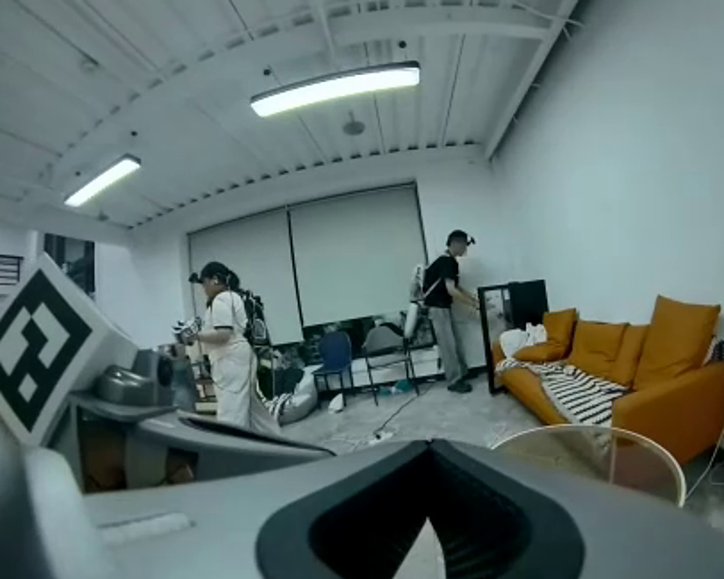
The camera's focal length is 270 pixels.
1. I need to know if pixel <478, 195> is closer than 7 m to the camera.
yes
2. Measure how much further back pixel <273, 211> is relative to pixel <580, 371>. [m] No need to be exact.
2.4 m
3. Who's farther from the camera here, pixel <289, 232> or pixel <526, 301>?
pixel <289, 232>
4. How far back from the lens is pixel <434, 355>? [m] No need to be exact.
2.8 m
